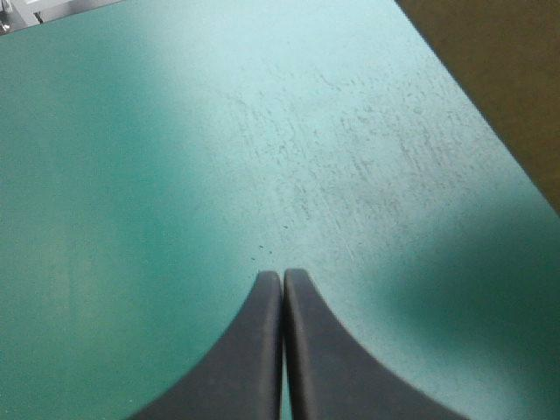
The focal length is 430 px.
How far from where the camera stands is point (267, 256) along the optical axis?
0.386 m

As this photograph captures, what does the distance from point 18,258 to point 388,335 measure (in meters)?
0.340

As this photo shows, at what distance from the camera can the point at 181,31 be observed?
557 mm

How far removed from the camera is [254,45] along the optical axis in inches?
20.94

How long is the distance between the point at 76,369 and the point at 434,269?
0.998 ft

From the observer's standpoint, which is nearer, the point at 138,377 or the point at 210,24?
the point at 138,377

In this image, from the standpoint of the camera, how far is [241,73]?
19.99 inches

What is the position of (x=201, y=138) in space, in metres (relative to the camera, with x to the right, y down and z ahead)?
(-0.080, -0.053, 0.463)

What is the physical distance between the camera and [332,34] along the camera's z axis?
528 mm

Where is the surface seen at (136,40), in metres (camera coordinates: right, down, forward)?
(-0.179, -0.189, 0.556)

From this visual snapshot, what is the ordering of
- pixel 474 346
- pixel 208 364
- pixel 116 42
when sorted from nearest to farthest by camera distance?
pixel 208 364 → pixel 474 346 → pixel 116 42

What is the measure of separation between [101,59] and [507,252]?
49.8 centimetres

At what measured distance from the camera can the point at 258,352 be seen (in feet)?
0.254

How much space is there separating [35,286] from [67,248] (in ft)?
0.135

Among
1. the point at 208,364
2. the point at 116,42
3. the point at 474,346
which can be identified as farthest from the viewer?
the point at 116,42

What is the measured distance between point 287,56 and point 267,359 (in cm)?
47.8

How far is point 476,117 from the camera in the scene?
443mm

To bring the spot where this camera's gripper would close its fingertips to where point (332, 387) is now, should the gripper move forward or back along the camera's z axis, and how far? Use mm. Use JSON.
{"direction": "back", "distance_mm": 54}

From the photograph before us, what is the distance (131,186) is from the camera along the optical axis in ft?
1.442

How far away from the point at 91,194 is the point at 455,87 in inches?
15.57

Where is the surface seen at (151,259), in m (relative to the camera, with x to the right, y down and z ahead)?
(-0.114, 0.065, 0.396)

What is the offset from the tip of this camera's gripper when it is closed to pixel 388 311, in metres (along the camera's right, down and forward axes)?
(0.089, 0.069, 0.232)

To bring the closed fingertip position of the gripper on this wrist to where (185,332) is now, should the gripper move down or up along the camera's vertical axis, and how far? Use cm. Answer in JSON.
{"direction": "down", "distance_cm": 8.8}

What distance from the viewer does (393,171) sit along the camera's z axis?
41.9 cm

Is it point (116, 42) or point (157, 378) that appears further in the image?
point (116, 42)

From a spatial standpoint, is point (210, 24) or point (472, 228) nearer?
point (472, 228)

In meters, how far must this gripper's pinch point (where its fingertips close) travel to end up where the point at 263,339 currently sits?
0.039
